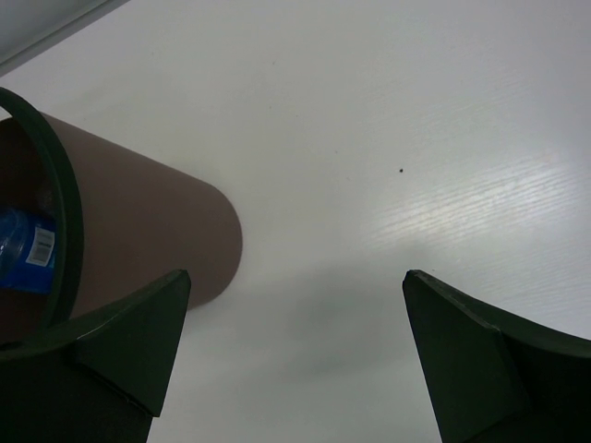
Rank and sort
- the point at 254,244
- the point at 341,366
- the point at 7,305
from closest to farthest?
1. the point at 7,305
2. the point at 341,366
3. the point at 254,244

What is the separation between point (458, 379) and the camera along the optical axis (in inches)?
3.90

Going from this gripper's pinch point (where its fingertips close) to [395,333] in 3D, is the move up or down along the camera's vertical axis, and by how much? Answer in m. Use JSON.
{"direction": "down", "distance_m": 0.088}

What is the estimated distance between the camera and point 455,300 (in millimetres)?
105

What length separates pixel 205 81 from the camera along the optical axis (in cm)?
44.9

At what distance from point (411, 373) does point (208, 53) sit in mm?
437

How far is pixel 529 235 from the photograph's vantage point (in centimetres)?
33.7

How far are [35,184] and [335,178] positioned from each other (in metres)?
0.274

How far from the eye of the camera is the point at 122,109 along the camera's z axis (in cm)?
48.4

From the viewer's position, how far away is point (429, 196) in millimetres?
366

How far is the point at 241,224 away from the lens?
42.4cm

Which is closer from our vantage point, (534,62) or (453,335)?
(453,335)

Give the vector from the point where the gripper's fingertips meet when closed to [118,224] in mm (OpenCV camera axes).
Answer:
(-114, -22, 80)

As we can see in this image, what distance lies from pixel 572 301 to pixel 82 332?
1.257 feet

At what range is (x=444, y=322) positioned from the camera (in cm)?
10.7

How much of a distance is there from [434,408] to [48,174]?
21.0 cm

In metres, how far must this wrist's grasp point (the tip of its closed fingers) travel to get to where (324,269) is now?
0.246

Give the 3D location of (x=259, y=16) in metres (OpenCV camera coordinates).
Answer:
(-0.052, -0.252, 0.433)

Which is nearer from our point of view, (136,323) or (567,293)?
(136,323)

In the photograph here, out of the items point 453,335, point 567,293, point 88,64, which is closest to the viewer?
point 453,335

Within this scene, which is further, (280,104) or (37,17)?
(37,17)

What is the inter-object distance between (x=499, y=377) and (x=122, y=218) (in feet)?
0.741

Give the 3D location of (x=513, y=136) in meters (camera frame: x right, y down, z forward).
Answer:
(0.204, -0.087, 0.346)

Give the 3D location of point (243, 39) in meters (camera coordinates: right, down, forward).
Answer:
(-0.071, -0.227, 0.437)

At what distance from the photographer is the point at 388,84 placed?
384mm

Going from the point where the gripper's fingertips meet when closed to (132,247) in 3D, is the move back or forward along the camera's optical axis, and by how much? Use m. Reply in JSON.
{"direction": "forward", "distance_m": 0.094}

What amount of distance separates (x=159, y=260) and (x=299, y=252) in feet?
0.539
